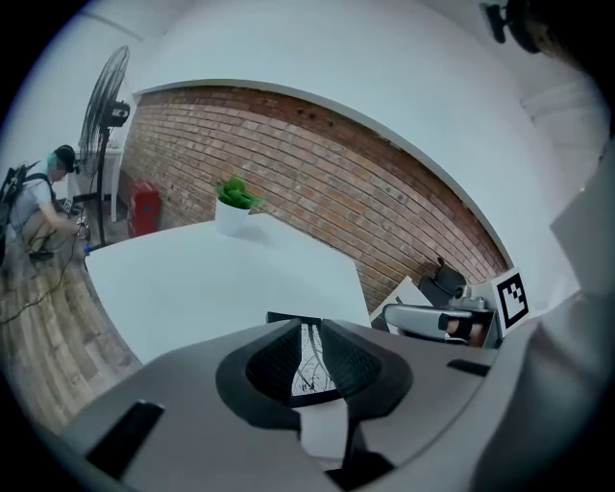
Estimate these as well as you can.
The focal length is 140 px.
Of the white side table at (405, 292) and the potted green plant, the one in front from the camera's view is the potted green plant.
